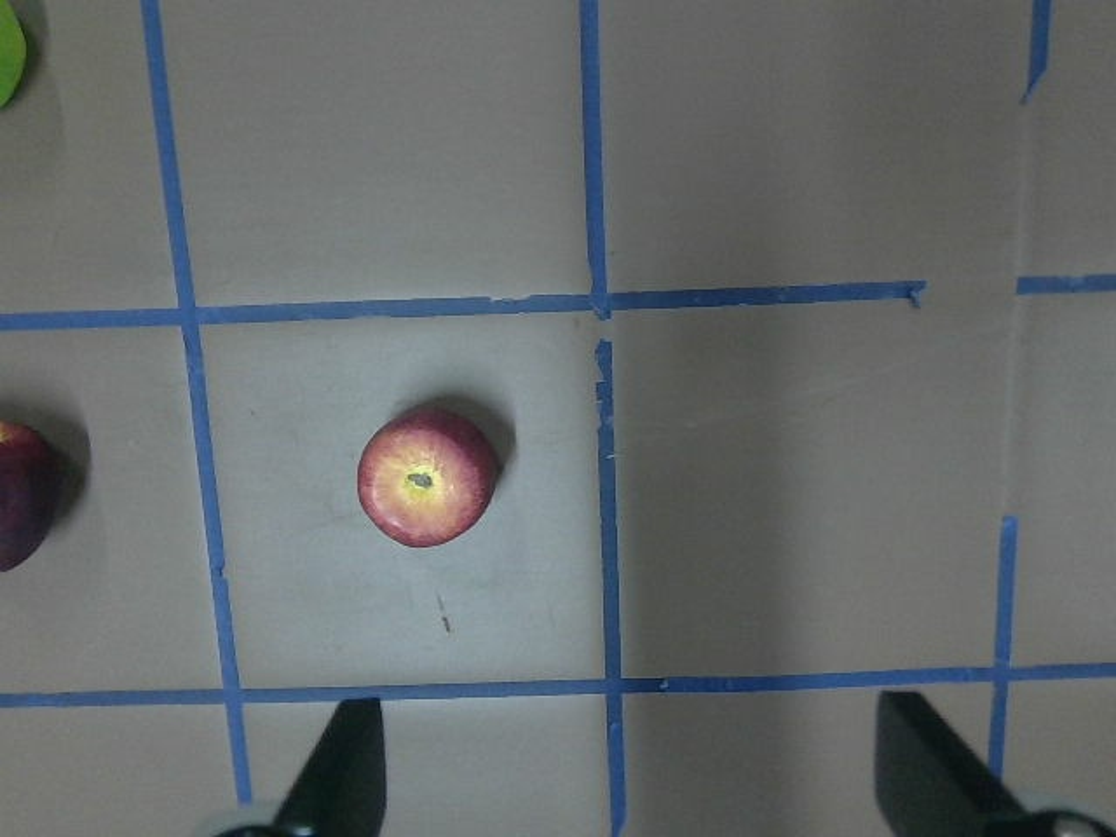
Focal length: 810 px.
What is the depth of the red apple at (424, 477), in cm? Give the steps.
Physical span ≈ 7.4 cm
Edge pixels: (377, 525), (474, 428)
Span in the image = √((474 - 377)² + (525 - 428)²) = 137 px
Distance from the camera = focal length · physical span / span in the image = 810 · 7.4 / 137 = 43.8 cm
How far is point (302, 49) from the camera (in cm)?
44.2
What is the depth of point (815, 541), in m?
0.487
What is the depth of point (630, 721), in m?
0.510
